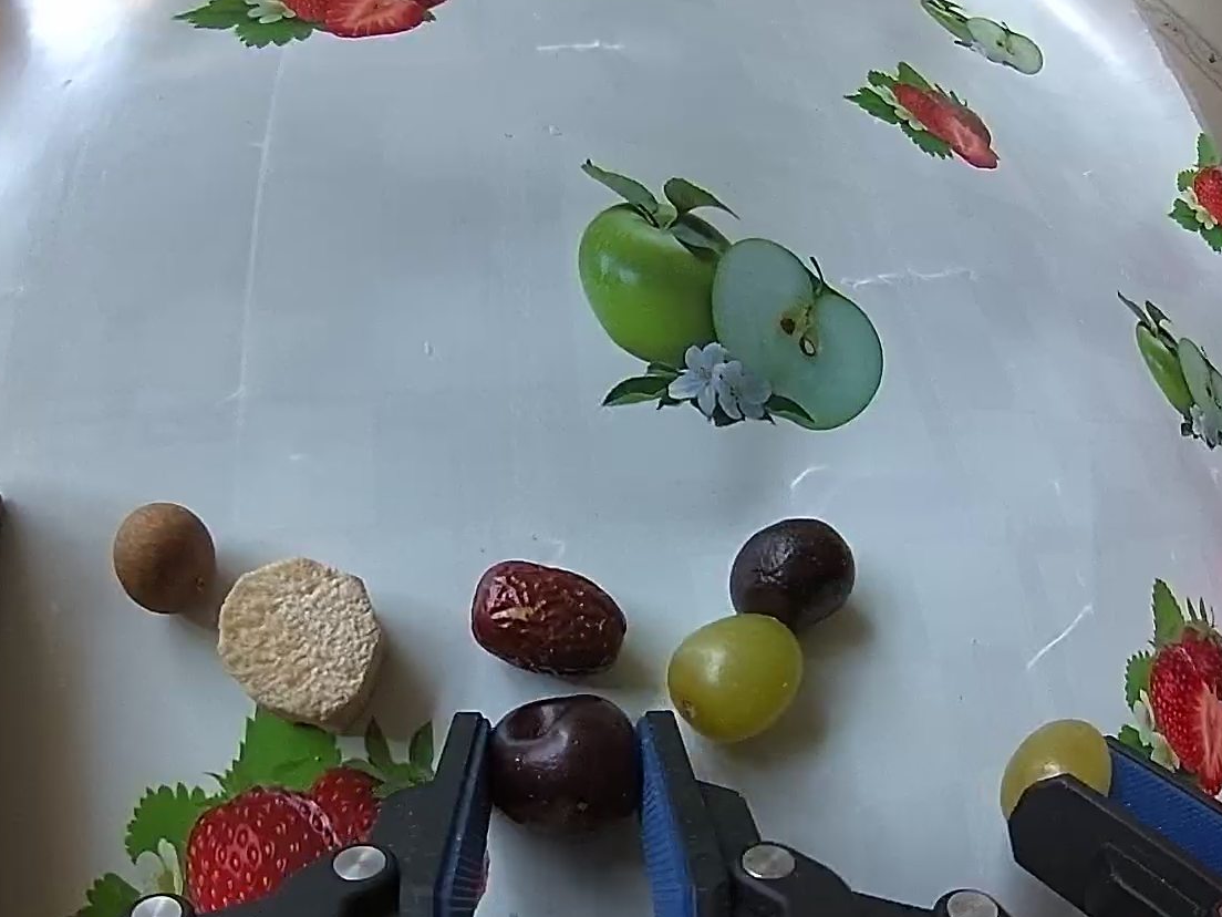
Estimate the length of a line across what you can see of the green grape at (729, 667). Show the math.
Physical size ≈ 2.3 cm
Edge pixels: (694, 632), (779, 717)
Size in pixels = √((779 − 694)² + (717 − 632)²) = 120 px
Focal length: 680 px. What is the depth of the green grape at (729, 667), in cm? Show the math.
Distance from the camera = focal length × physical size / size in pixels = 680 × 2.3 / 120 = 13.0 cm
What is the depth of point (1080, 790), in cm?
8.6
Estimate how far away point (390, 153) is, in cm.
15.8
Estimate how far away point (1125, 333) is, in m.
0.21
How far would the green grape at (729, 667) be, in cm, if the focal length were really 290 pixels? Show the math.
Distance from the camera = focal length × physical size / size in pixels = 290 × 2.3 / 120 = 5.6 cm
